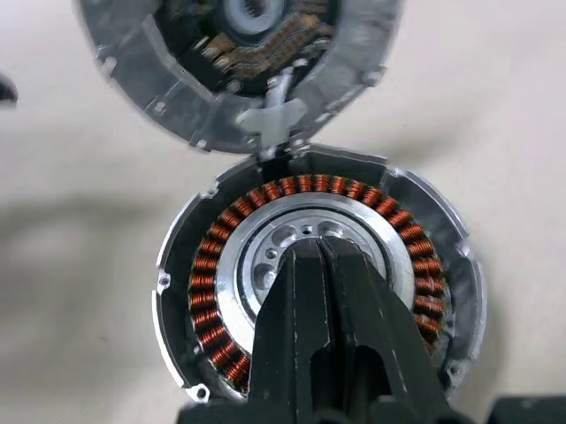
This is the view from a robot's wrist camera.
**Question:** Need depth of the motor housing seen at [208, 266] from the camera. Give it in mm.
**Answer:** 112 mm

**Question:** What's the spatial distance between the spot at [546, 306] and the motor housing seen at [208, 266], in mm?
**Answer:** 113 mm

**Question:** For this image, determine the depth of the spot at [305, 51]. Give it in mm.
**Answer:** 108 mm

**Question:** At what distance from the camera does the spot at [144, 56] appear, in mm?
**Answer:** 94 mm

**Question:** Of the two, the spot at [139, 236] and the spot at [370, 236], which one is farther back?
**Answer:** the spot at [139, 236]

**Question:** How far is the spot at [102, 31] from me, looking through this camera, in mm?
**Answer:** 87 mm

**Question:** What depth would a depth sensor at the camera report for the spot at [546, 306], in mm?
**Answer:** 115 mm

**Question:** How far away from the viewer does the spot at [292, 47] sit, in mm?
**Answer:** 107 mm

